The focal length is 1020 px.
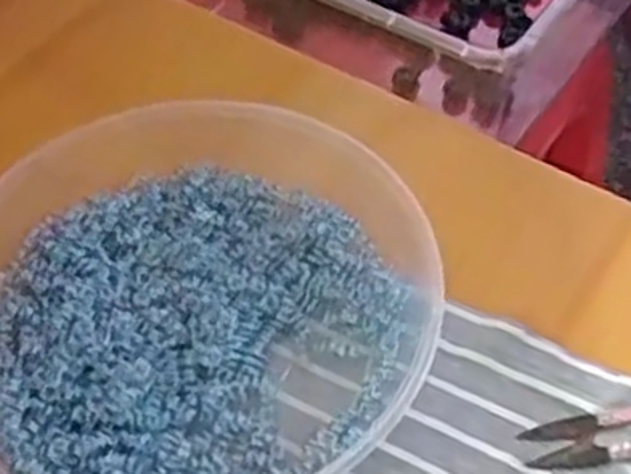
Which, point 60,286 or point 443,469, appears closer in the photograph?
point 443,469

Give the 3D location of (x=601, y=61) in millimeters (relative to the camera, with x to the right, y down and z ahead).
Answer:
(210, -129, 750)

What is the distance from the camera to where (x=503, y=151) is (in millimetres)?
548

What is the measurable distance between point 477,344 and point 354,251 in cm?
7.4

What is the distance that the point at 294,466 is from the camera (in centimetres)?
43.3

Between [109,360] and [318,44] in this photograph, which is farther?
[318,44]

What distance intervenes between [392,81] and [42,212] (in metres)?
0.278

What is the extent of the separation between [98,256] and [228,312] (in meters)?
0.074

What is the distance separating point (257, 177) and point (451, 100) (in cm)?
20.7

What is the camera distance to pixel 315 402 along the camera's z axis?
460 millimetres

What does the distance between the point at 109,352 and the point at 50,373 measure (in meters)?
0.027

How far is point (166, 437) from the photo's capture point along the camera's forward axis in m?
0.434

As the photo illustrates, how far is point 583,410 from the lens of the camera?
0.453 meters

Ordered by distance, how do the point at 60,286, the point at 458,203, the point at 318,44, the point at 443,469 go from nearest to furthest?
the point at 443,469 < the point at 60,286 < the point at 458,203 < the point at 318,44

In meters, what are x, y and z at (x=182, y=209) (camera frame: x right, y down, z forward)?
(-0.068, -0.014, 0.515)

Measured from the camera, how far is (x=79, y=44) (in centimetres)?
60.7

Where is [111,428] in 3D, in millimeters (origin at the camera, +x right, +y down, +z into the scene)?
(-87, 82, 436)

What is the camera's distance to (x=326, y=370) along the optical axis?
468 mm

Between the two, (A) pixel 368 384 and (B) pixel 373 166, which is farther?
(B) pixel 373 166

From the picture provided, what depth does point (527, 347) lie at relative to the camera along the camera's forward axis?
471mm

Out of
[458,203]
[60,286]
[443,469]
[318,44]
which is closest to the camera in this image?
[443,469]

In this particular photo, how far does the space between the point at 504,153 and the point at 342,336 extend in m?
0.147

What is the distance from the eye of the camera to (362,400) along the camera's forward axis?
1.478ft
